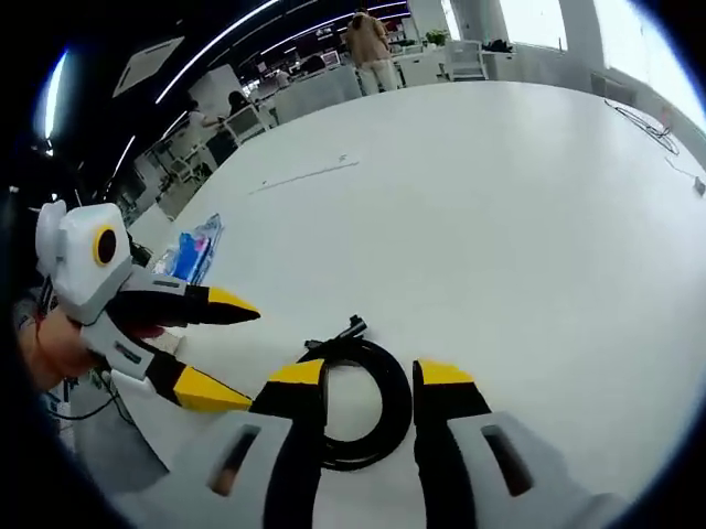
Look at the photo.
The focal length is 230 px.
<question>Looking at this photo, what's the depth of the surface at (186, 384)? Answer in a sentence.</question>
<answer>I'd say 3.5 inches.</answer>
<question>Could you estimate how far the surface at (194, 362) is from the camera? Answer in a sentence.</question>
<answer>The camera is 8.9 inches from the surface at (194, 362).</answer>
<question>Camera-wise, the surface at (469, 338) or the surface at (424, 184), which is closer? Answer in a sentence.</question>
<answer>Pretty sure it's the surface at (469, 338).</answer>
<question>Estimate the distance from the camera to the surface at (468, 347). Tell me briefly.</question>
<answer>Close to 6.3 inches.</answer>
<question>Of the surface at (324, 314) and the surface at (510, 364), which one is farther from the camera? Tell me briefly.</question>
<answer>the surface at (324, 314)</answer>
